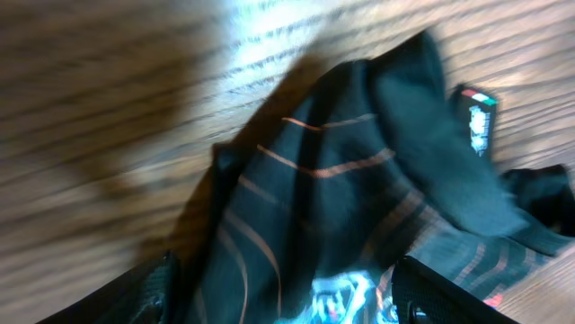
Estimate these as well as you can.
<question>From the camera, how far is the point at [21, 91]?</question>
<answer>About 7.2 cm from the camera.</answer>
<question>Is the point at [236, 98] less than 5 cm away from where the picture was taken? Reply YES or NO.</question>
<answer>NO</answer>
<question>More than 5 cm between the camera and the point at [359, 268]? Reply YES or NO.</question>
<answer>YES</answer>
